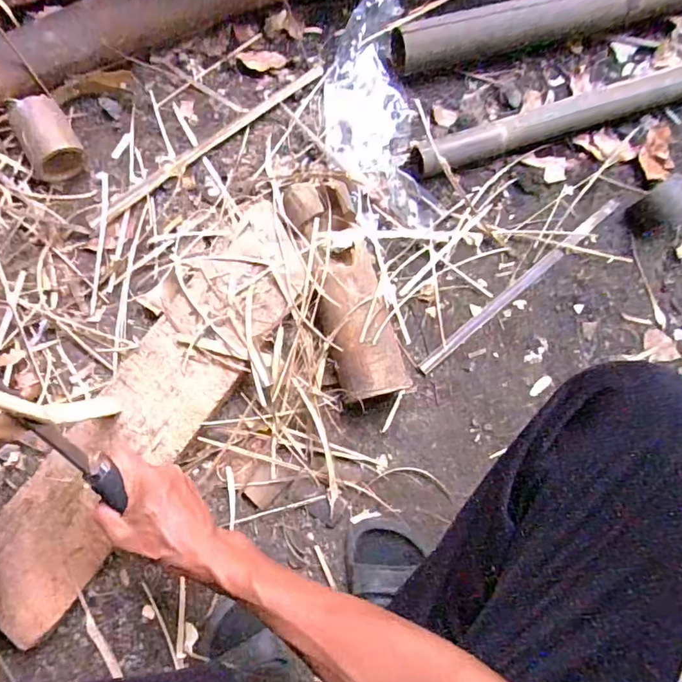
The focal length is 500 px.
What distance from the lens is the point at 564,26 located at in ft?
2.558

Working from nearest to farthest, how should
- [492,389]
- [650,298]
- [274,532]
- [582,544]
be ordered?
[582,544]
[274,532]
[492,389]
[650,298]

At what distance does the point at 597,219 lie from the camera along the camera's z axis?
0.742 meters

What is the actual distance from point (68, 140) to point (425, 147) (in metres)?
0.472

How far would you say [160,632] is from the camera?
1.838 ft

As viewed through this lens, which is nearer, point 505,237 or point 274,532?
point 274,532

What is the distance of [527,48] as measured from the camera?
787 mm

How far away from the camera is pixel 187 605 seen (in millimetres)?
573

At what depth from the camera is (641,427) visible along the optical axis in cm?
36.3

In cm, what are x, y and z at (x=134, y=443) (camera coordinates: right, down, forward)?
(-23.6, 11.8, 54.8)

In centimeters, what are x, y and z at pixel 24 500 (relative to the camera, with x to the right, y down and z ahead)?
(-35.0, 17.6, 52.0)

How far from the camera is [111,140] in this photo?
2.254ft

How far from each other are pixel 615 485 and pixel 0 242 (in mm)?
718

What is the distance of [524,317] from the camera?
2.319 ft

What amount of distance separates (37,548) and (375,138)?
26.26 inches

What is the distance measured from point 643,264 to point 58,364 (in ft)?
2.699

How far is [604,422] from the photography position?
0.363 metres

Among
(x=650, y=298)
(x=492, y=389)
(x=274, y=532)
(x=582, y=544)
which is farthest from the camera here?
(x=650, y=298)

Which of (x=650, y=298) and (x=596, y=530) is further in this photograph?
(x=650, y=298)

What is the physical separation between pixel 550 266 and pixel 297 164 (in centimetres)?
38.1

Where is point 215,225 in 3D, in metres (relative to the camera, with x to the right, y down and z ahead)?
(-0.167, -0.151, 0.650)

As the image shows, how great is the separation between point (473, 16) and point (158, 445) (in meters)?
0.719

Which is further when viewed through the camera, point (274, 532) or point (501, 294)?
point (501, 294)
